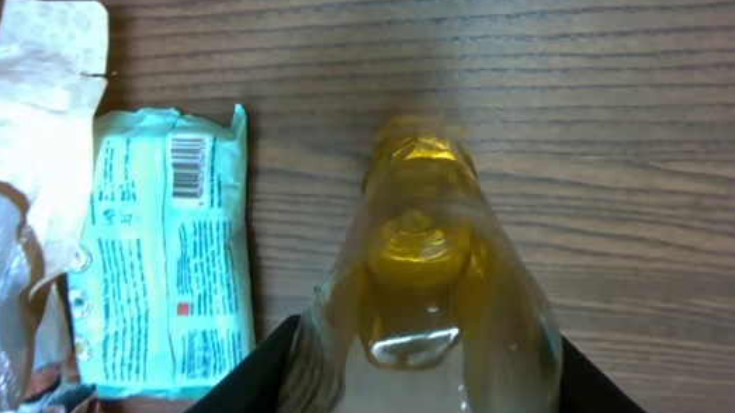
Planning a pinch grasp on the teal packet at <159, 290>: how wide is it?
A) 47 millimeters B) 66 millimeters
B) 66 millimeters
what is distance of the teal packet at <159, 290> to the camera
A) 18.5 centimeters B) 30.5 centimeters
A) 18.5 centimeters
